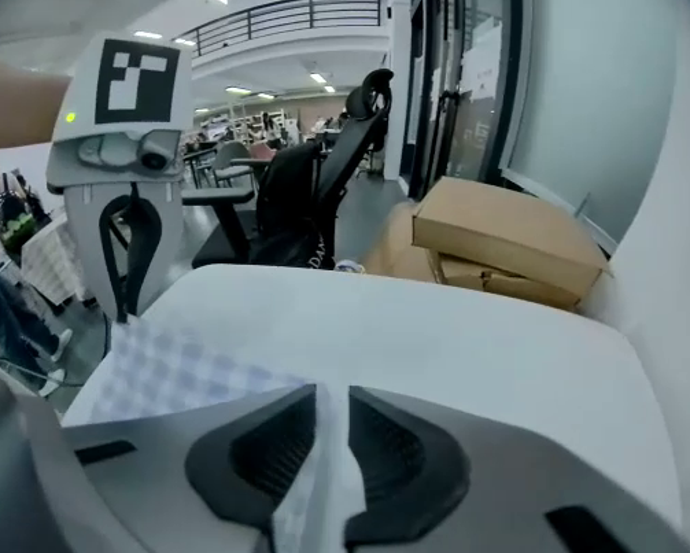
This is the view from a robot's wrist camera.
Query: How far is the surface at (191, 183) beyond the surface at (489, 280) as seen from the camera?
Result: 286.5 cm
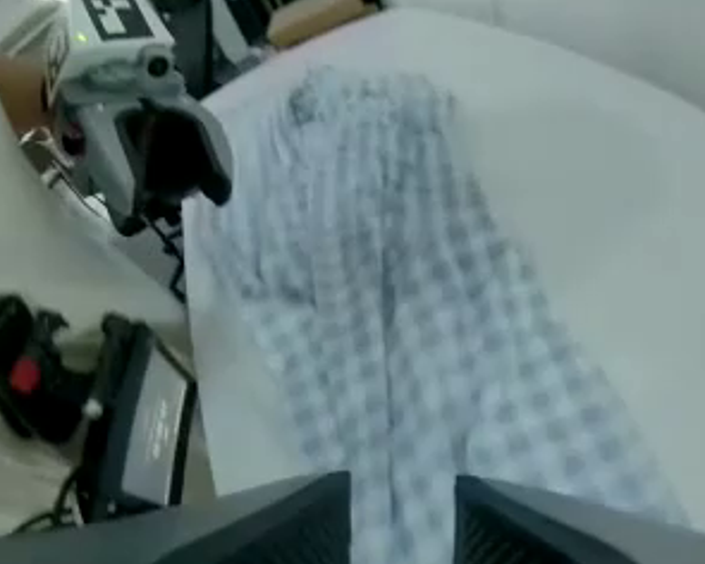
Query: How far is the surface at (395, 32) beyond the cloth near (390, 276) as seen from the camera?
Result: 38.6 cm
